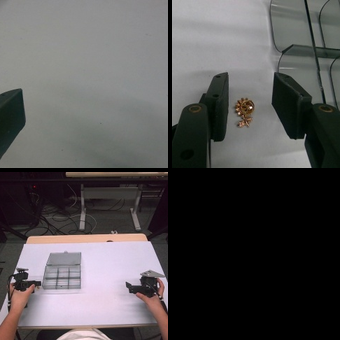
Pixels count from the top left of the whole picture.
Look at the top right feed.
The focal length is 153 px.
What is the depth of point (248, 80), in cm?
12.5
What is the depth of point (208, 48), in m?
0.121
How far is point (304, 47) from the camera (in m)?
0.104
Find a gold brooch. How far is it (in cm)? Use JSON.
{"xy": [244, 112], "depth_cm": 11.5}
